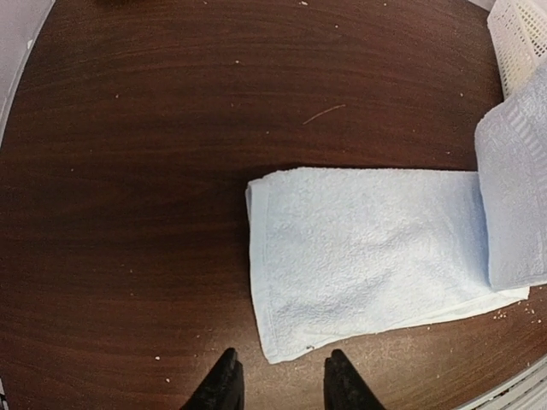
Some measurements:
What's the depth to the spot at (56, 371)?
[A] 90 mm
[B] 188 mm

[B]

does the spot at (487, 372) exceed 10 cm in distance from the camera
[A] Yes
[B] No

[A]

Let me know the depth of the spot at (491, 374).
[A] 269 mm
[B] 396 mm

[A]

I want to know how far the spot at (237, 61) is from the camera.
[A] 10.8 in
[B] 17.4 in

[A]

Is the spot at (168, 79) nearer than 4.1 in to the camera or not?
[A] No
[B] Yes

[A]

